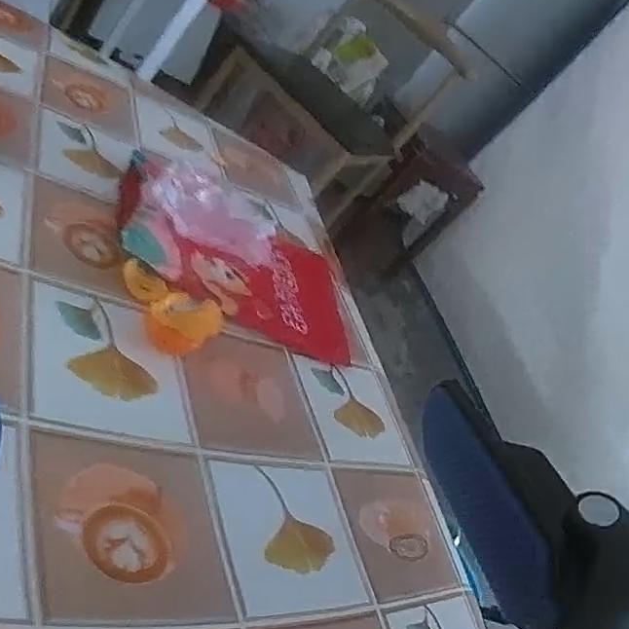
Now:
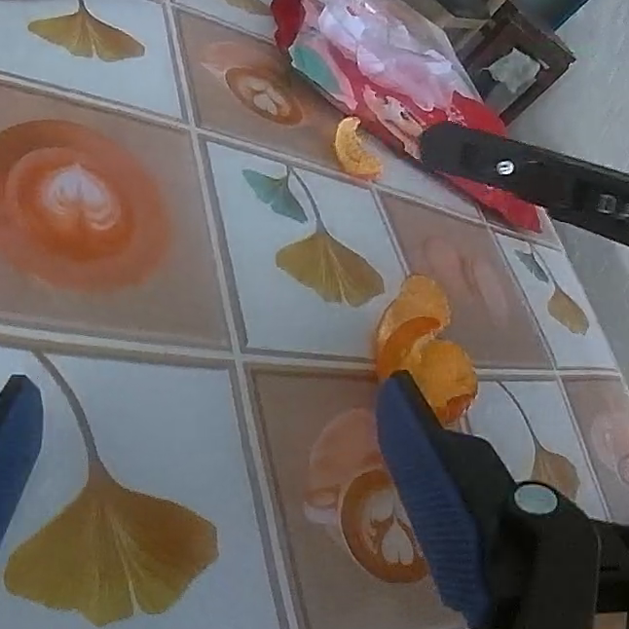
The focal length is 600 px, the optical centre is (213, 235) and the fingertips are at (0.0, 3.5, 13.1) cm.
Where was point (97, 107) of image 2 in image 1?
out of view
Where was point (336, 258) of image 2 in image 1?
[119, 366]
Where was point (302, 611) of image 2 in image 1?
[41, 579]
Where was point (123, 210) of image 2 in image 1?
out of view
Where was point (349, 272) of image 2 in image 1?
[127, 376]
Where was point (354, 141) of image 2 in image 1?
[144, 282]
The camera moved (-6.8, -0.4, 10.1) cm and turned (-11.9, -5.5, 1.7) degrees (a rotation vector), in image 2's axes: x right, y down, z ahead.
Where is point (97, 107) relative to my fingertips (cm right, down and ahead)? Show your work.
Match in image 1: out of view, so can't triangulate
Depth by eye ≈ 21.5 cm
Right of the camera ≈ -4.3 cm
Down from the camera ≈ -4.7 cm
From the fingertips = (right, down, depth) - fingertips = (-4.3, -4.7, 21.5) - (0.0, 3.5, 13.1) = (-4.3, -8.2, 8.4) cm
Would the fingertips close on that exact spot? no
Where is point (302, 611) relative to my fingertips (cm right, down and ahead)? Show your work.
Match in image 1: (41, 579)
Lens distortion: too large to triangulate
Depth by eye ≈ 13.2 cm
Right of the camera ≈ 2.3 cm
Down from the camera ≈ 9.8 cm
From the fingertips = (right, down, depth) - fingertips = (2.3, 9.8, 13.2) - (0.0, 3.5, 13.1) = (2.3, 6.3, 0.1) cm
Would the fingertips close on that exact spot? no
